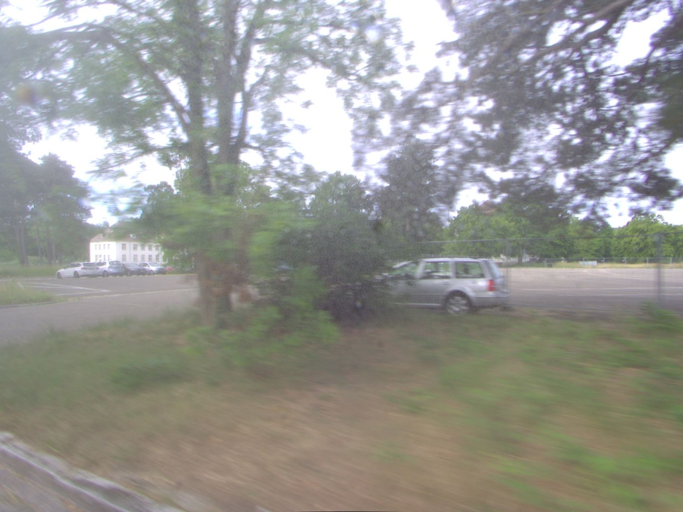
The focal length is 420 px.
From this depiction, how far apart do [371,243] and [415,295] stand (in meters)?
1.69

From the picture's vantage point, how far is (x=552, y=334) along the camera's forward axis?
6.45 metres

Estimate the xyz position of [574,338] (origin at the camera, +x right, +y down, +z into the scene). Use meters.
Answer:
(3.38, 1.15, 6.02)

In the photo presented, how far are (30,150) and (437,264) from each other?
364 inches

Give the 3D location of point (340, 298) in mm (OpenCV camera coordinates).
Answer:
(-12, 750, 7650)

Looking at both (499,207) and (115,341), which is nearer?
(115,341)

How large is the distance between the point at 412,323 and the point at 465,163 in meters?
3.05

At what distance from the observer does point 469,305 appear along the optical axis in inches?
387

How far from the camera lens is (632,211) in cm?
1085

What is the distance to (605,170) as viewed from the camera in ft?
33.8

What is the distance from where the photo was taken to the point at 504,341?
20.6ft

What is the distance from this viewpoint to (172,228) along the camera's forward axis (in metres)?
3.60

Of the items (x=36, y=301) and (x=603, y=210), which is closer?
(x=603, y=210)

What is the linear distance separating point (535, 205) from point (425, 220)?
13.8 ft

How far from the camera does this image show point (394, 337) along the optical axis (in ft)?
23.4

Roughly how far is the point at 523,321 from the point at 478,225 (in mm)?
71375

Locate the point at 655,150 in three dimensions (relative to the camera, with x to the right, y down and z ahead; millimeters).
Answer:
(7261, -2335, 9670)

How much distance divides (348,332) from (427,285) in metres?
3.39

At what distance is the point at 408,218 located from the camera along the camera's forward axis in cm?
793

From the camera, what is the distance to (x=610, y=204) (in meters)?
10.4

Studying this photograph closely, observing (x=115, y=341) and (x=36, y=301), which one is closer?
(x=115, y=341)

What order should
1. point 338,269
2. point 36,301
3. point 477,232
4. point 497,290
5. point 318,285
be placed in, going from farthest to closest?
point 477,232
point 36,301
point 497,290
point 338,269
point 318,285

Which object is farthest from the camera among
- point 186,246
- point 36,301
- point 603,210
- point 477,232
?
point 477,232
